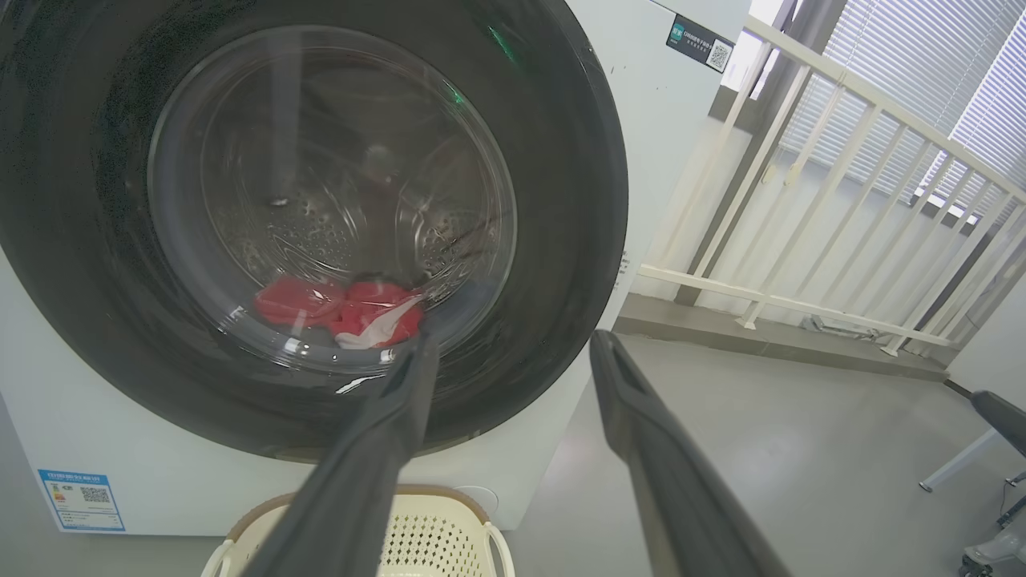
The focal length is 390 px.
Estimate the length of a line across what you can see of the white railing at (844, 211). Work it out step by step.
True size ~ 87.9 cm
Endpoints: (795, 310), (898, 105)
Apparent size = sqrt((898 - 795)**2 + (310 - 105)**2) = 229 px
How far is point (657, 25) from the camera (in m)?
0.322
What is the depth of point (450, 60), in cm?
28.4
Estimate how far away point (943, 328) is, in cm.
200.6
